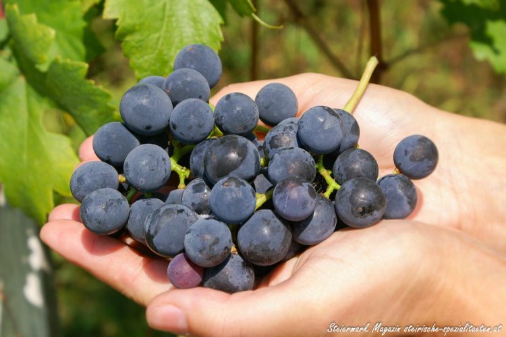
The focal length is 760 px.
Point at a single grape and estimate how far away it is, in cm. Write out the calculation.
Location: (264, 238)
Edge pixels: (254, 263), (274, 213)
Size in the image = √((274 - 254)² + (263 - 213)²) = 54 px
Real size ≈ 1.8 cm
Distance = focal length × real size / size in the image = 760 × 1.8 / 54 = 25.3 cm
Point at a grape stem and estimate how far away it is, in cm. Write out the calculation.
Location: (361, 85)
Edge pixels: (348, 111), (375, 56)
Size in the image = √((375 - 348)² + (111 - 56)²) = 61 px
Real size ≈ 2.4 cm
Distance = focal length × real size / size in the image = 760 × 2.4 / 61 = 29.9 cm
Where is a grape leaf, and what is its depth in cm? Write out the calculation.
Location: (57, 73)
Edge pixels: (7, 7), (102, 123)
Size in the image = √((102 - 7)² + (123 - 7)²) = 150 px
Real size ≈ 5.9 cm
Distance = focal length × real size / size in the image = 760 × 5.9 / 150 = 29.9 cm
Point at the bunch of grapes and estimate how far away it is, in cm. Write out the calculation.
Location: (235, 177)
Edge pixels: (75, 171), (424, 177)
Size in the image = √((424 - 75)² + (177 - 171)²) = 349 px
Real size ≈ 12.0 cm
Distance = focal length × real size / size in the image = 760 × 12.0 / 349 = 26.1 cm
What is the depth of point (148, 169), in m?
0.26
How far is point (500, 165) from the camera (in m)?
0.33
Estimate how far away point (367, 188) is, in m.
0.26
